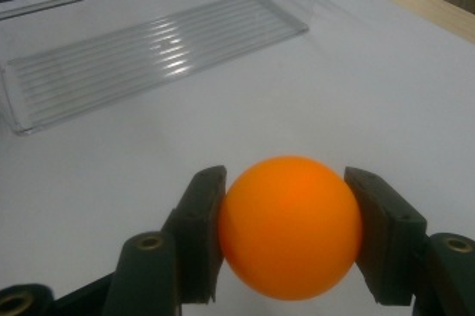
the orange ball grasp width = 3.6 cm
the orange ball depth from viewpoint = 6.7 cm
